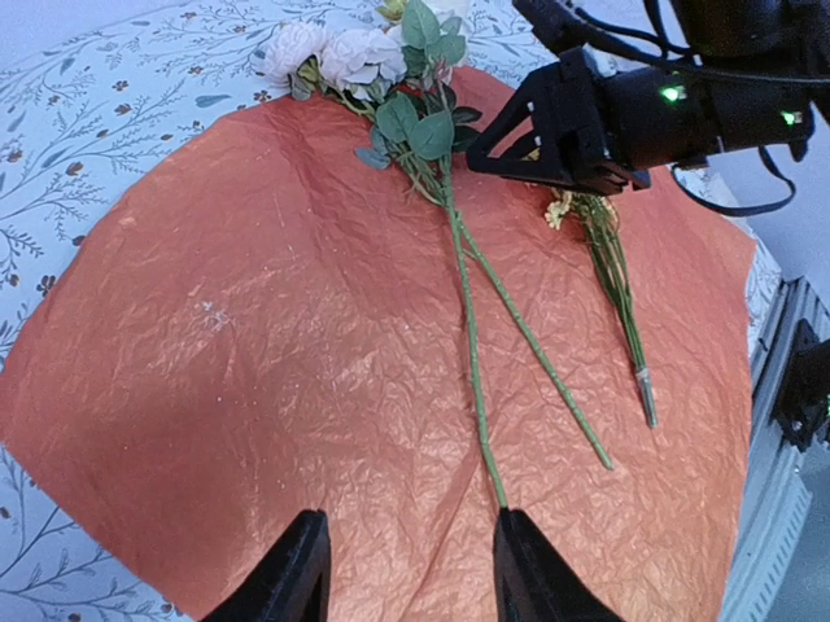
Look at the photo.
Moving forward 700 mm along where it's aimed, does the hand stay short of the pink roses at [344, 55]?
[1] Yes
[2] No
2

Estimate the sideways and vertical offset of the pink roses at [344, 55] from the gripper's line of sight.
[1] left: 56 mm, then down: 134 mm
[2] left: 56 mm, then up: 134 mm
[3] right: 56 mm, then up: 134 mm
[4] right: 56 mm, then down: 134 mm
2

